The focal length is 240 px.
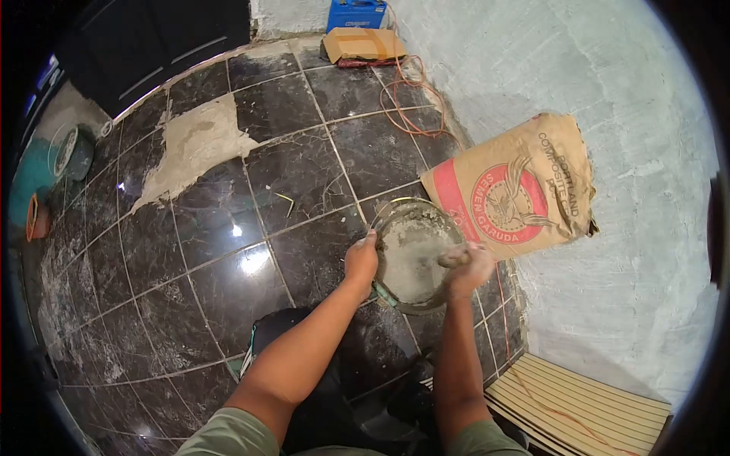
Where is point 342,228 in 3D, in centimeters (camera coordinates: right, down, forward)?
(-7.6, -0.6, 73.4)

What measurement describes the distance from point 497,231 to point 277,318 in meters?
0.597

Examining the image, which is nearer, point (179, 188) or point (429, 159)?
point (179, 188)

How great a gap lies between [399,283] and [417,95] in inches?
31.74

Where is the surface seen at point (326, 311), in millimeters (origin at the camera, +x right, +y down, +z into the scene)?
(-66, 132, 364)

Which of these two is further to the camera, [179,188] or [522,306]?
[522,306]

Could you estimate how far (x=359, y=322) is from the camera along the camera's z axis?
2.314 feet

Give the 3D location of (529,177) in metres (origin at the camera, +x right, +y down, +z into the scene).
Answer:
(0.404, -0.132, 0.468)

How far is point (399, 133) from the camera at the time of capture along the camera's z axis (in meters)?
0.833

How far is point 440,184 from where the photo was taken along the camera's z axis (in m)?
0.714

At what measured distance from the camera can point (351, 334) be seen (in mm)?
699

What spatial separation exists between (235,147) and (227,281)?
17.45 inches

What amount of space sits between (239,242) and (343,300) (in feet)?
1.487

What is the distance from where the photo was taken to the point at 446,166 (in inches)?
27.42

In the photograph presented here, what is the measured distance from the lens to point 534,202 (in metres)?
0.477

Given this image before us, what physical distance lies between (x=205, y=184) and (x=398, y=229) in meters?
0.642

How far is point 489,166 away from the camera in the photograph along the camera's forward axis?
56.1 cm

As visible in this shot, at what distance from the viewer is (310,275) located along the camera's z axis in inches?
27.15

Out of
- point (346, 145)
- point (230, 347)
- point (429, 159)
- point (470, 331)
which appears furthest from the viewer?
point (429, 159)

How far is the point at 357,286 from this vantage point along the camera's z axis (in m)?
0.404

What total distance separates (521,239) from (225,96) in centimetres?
114.8

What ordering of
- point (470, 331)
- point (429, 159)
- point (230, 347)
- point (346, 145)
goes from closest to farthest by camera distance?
1. point (470, 331)
2. point (230, 347)
3. point (346, 145)
4. point (429, 159)

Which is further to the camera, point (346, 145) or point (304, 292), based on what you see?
point (346, 145)
